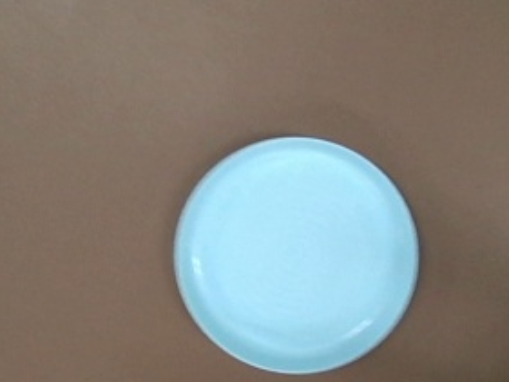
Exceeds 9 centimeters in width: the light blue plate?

yep

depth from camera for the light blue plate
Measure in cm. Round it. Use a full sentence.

Along the camera's viewing axis, the light blue plate is 56 centimeters out.

